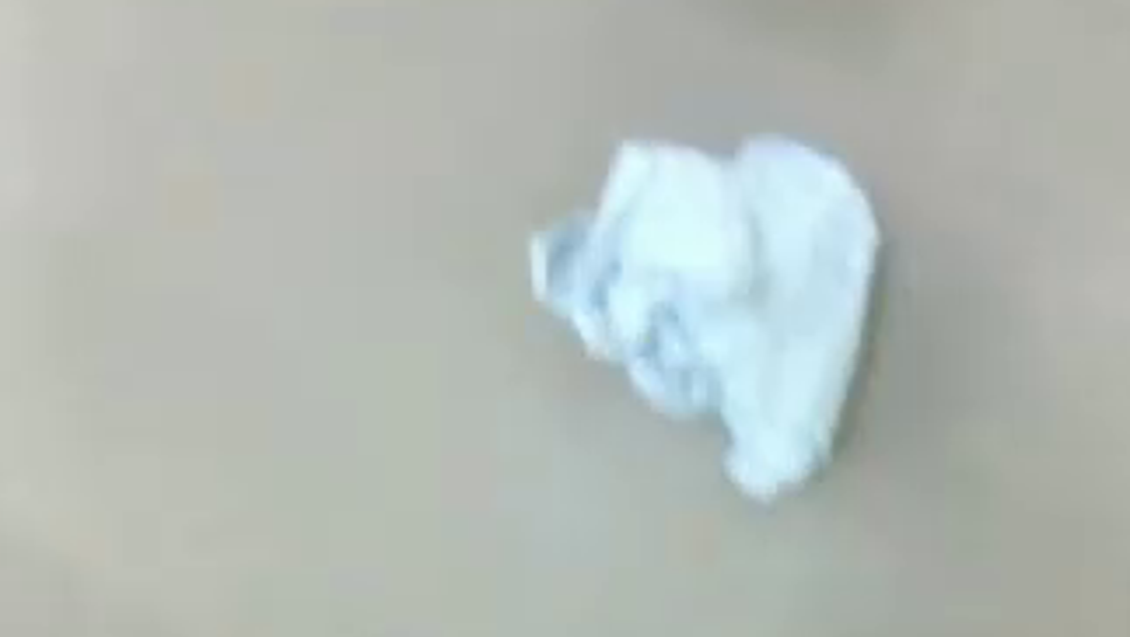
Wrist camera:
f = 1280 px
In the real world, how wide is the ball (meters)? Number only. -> 0.053
